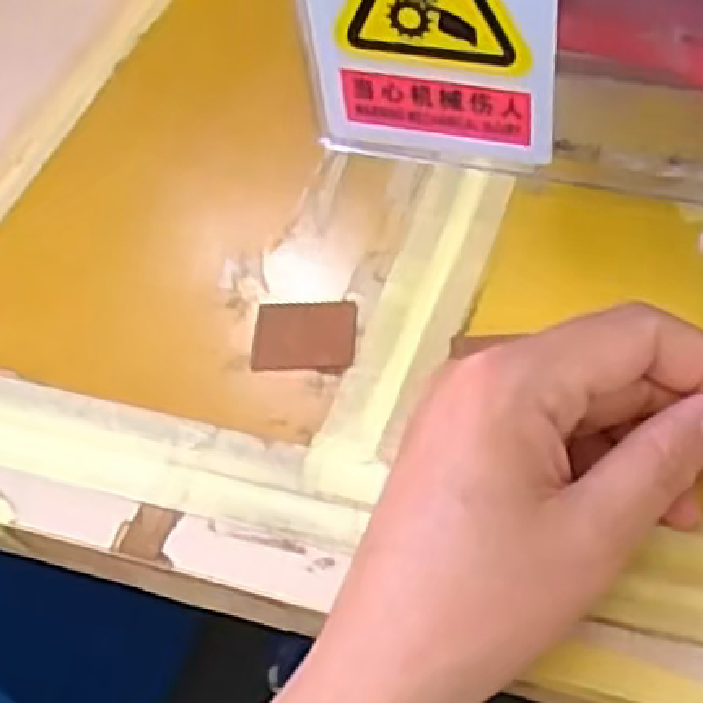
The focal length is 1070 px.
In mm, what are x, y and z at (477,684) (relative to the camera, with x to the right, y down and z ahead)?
(34, 90, 283)

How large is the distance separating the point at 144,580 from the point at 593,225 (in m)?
0.221

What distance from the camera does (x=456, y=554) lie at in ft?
0.910

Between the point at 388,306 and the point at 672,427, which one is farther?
the point at 388,306

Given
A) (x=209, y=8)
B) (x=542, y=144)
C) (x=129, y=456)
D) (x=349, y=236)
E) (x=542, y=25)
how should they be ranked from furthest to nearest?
(x=209, y=8) → (x=349, y=236) → (x=129, y=456) → (x=542, y=144) → (x=542, y=25)

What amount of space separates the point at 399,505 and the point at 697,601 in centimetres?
10.7

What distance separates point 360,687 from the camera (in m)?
0.281

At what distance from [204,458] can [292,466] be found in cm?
3.3

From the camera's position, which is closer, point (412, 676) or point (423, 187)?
point (412, 676)

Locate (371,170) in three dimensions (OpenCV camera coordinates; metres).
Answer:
(0.009, -0.079, 0.476)

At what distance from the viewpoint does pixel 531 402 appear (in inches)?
11.33

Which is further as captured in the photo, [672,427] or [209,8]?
[209,8]

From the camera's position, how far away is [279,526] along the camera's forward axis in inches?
14.51

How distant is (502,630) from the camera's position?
0.911ft

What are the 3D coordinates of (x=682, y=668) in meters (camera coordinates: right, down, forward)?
(0.101, 0.096, 0.314)

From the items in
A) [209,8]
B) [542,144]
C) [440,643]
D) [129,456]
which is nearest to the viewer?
[440,643]

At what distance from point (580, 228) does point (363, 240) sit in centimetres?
8.9

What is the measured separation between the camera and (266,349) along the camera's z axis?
0.416 metres

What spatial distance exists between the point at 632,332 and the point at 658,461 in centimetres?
3.8

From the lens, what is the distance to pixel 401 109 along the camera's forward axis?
364mm

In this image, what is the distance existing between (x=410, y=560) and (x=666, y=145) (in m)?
0.204

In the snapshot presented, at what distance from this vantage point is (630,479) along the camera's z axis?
0.294 metres

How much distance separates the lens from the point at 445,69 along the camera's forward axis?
0.349 m
